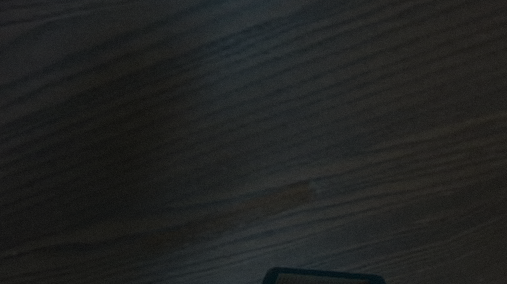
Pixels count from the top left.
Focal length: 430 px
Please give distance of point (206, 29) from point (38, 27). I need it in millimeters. 89 mm
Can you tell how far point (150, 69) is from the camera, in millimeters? 264 mm
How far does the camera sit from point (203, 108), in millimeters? 273 mm
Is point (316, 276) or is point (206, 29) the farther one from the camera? point (206, 29)
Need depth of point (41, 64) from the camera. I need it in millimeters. 256 mm
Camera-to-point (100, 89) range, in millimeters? 263 mm
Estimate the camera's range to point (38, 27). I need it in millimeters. 252 mm
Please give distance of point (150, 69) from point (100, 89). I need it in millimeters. 31 mm
